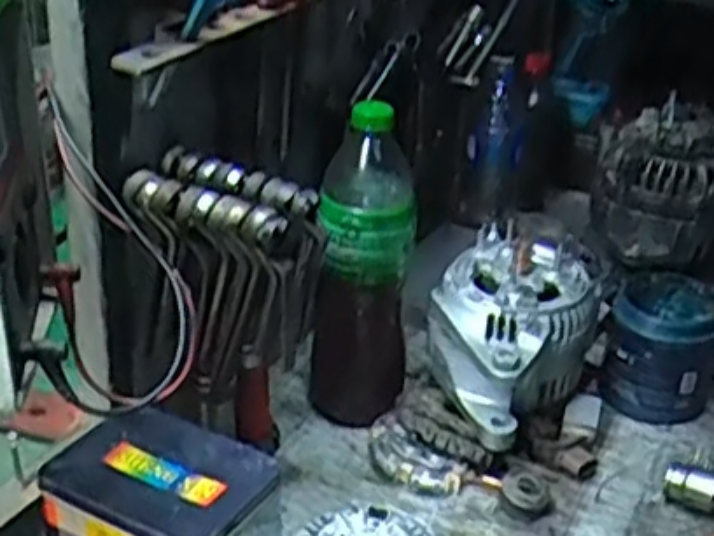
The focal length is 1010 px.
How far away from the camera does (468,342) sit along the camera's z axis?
2.578ft

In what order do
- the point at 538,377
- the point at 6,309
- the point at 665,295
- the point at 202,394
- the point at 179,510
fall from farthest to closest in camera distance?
the point at 665,295
the point at 538,377
the point at 202,394
the point at 179,510
the point at 6,309

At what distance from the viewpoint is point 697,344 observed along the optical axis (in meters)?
0.853

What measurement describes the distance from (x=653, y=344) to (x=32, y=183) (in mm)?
543

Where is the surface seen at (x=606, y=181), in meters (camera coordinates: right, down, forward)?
(0.263, -0.091, 1.067)

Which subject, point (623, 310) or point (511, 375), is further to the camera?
point (623, 310)

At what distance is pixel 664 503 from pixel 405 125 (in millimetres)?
448

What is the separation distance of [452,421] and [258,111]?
286 millimetres

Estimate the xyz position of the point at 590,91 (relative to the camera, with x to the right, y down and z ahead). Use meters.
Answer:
(0.270, -0.203, 1.169)

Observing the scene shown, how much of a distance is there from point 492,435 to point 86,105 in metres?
0.394

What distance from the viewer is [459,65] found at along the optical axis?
999mm

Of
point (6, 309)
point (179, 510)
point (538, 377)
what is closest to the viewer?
point (6, 309)

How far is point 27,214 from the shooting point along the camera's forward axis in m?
0.525

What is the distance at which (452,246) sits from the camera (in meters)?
1.139

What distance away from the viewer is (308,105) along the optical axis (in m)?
0.814

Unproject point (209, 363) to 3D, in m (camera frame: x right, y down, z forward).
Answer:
(-0.105, 0.068, 0.721)

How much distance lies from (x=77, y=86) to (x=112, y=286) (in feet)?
0.468

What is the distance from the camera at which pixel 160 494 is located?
0.605m

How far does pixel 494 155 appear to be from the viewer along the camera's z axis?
3.662ft

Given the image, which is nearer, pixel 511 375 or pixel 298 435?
pixel 511 375

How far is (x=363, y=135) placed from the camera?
0.757 metres

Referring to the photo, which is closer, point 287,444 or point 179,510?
point 179,510

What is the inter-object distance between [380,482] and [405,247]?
18.7 cm
